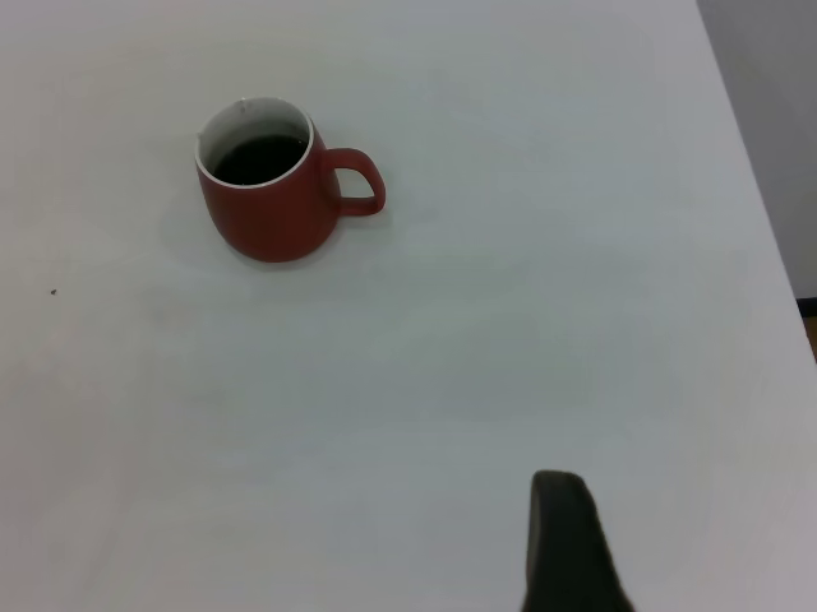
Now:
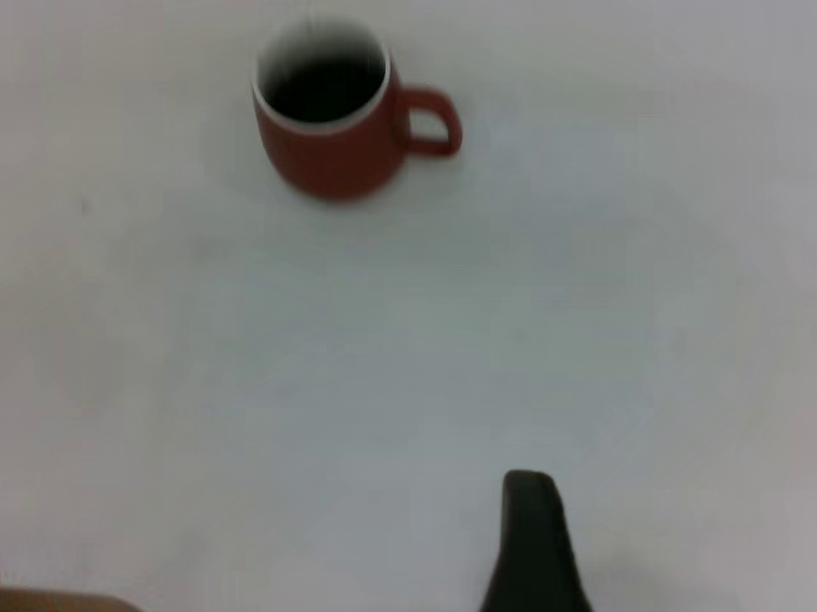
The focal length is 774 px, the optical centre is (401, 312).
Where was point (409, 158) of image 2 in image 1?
[341, 221]
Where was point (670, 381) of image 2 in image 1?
[596, 380]
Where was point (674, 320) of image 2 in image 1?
[592, 328]
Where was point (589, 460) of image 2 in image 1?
[532, 457]
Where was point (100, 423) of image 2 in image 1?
[70, 481]
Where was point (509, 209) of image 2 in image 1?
[436, 253]
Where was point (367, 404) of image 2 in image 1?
[322, 433]
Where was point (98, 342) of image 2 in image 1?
[66, 408]
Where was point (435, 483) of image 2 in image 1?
[393, 496]
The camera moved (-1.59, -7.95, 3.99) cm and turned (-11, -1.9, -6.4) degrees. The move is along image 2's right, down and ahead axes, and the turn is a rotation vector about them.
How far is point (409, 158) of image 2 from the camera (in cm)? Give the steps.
Match in image 1: (341, 221)
Lens distortion: small
With the camera's turn undone = (341, 221) rotated by (11, 1.9, 6.4) degrees = (384, 60)
Parallax in y = 60 - 158 = -98 px
Pixels from centre = 60 - 312 = -252 px
Depth = (focal length * move down - pixels from centre * move ahead) / parallax = (774 * (-7.95) - (-252) * 3.99) / (-98) = (-6153.3 - (-1005.48)) / (-98) = -5147.82 / (-98) = 52.5 cm
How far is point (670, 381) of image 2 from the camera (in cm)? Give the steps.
Match in image 1: (596, 380)
Lens distortion: small
With the camera's turn undone = (596, 380) rotated by (11, 1.9, 6.4) degrees = (623, 254)
Parallax in y = 254 - 381 = -127 px
Pixels from centre = 254 - 312 = -58 px
Depth = (focal length * move down - pixels from centre * move ahead) / parallax = (774 * (-7.95) - (-58) * 3.99) / (-127) = (-6153.3 - (-231.42)) / (-127) = -5921.88 / (-127) = 46.6 cm
